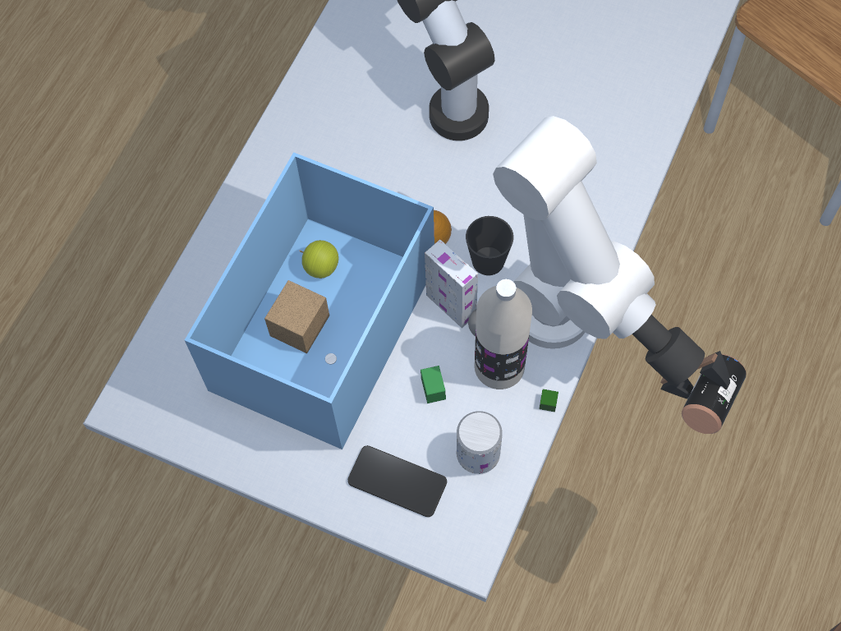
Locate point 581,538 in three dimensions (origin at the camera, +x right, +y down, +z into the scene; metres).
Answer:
(0.362, 0.500, 2.930)

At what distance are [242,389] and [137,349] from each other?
0.253 meters

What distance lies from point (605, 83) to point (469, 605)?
1.169 metres

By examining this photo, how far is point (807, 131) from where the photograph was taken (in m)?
3.363

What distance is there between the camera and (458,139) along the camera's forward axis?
245.8 centimetres

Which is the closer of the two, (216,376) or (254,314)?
(216,376)

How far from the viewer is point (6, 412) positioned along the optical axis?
3087 mm

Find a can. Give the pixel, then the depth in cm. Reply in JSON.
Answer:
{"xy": [713, 399], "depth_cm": 204.2}

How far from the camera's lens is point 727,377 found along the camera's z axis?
2.049 metres

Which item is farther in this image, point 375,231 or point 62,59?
point 62,59

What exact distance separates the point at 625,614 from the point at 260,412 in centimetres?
107.1

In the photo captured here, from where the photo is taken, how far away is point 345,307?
232.4 cm

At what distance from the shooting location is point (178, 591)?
2.900 meters

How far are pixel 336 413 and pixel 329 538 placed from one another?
93.8cm

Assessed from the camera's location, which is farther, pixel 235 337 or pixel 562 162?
pixel 235 337

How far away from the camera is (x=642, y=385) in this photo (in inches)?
121.25

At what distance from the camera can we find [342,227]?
7.772ft

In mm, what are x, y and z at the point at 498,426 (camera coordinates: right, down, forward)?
(127, 180, 2111)

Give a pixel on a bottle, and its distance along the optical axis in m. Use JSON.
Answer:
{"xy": [502, 335], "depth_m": 2.047}
